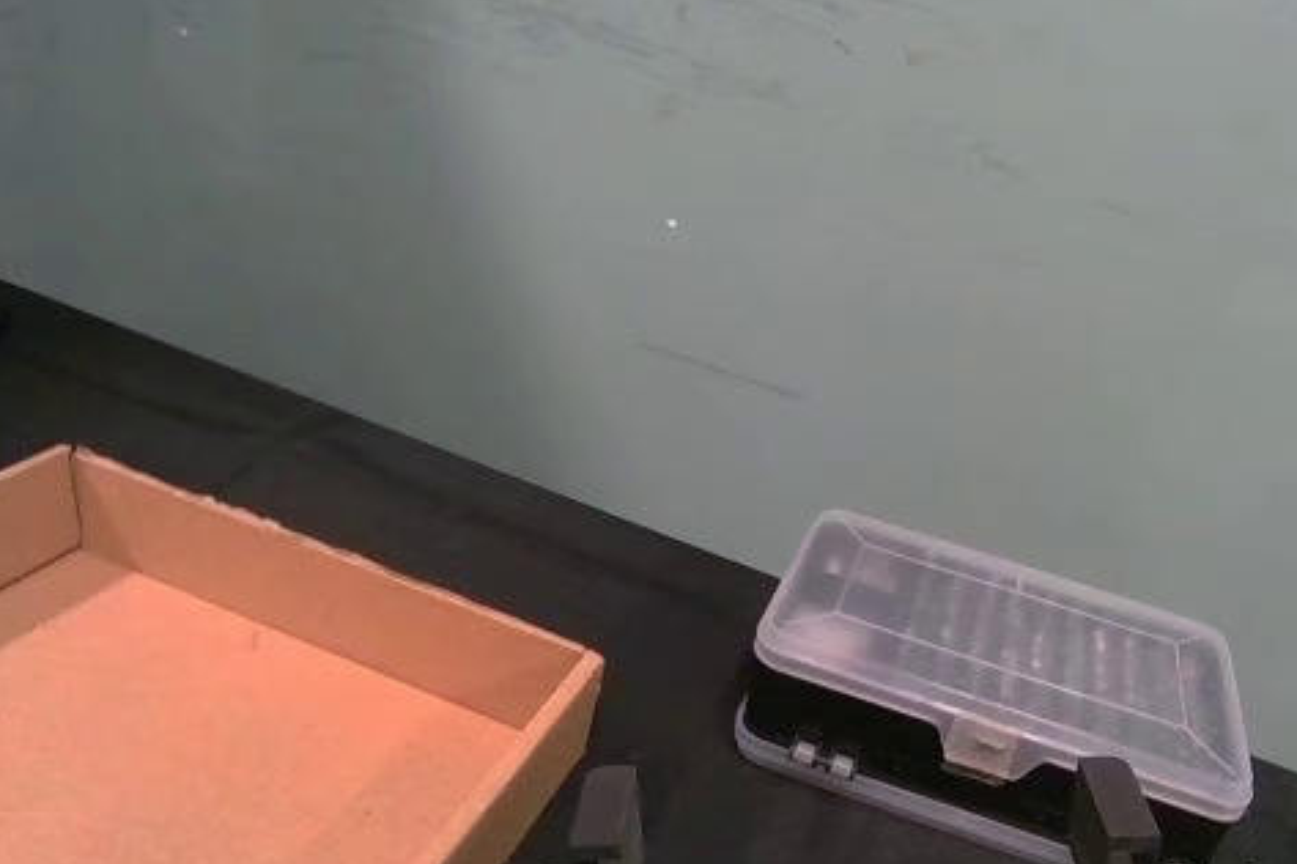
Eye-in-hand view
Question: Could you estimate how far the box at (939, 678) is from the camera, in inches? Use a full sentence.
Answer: The box at (939, 678) has a depth from the camera of 13.4in.

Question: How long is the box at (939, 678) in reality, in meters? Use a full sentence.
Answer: The length of the box at (939, 678) is about 0.156m.

